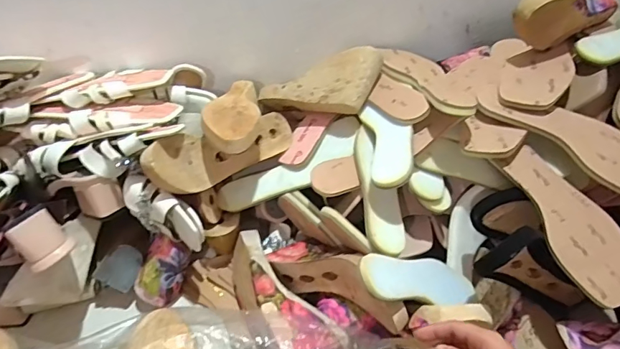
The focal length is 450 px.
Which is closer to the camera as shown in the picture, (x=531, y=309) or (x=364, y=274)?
(x=364, y=274)

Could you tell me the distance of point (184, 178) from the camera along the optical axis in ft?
1.925

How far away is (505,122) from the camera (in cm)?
58.0

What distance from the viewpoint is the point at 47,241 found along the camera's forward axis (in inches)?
20.35

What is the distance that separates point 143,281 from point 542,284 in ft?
1.767

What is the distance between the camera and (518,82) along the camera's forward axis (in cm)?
58.9

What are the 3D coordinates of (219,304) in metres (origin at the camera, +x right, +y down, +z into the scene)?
(-0.131, 0.190, 0.650)

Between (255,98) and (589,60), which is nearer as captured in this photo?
(589,60)

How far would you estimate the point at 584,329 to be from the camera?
1.743 ft

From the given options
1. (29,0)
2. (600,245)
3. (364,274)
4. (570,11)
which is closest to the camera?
(364,274)

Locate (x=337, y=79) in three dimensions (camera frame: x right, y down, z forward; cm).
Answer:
(4.0, -13.7, 64.2)

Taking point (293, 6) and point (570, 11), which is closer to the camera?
point (570, 11)

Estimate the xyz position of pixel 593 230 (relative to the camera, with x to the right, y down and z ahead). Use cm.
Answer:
(33.4, 6.6, 52.6)

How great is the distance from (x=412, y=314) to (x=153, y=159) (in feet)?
1.193

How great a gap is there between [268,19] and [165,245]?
377 millimetres

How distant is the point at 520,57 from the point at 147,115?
0.528m

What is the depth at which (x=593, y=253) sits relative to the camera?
1.682ft

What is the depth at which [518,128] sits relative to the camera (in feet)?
1.881

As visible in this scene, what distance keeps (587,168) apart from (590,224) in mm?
67

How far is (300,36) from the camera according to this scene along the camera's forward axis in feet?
2.375

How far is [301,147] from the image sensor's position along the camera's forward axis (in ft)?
2.217

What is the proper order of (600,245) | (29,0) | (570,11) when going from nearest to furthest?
(600,245)
(570,11)
(29,0)

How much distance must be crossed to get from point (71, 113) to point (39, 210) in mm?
170
